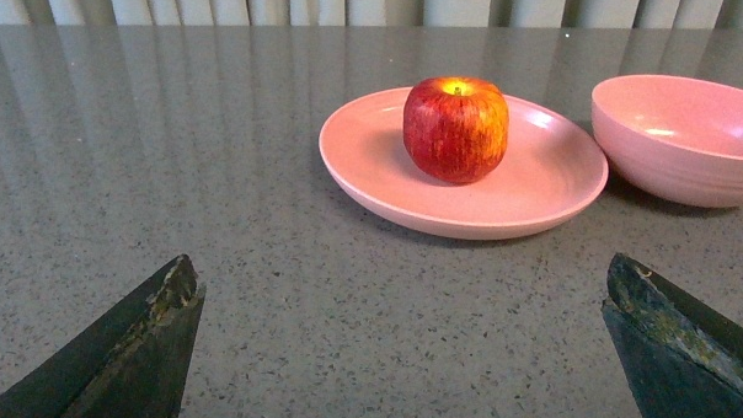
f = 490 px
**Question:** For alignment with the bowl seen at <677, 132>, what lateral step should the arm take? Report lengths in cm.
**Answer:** right: 25.1

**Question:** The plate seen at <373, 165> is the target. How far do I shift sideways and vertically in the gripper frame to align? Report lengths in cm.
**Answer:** right: 0.9, down: 11.1

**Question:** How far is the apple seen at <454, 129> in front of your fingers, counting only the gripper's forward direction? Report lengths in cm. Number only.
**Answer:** 18.7

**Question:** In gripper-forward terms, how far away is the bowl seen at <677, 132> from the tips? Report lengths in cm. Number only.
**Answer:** 26.6

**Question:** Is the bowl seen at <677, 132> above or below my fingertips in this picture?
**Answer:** above

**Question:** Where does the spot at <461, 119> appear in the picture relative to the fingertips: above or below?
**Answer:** above

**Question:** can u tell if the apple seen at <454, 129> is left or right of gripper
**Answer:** right

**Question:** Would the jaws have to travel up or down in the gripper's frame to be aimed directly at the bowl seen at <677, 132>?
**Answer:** down

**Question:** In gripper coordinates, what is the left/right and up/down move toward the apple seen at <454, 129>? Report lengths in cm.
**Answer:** right: 5.5, down: 6.4

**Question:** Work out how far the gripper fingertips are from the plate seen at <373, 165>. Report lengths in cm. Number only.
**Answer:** 25.2

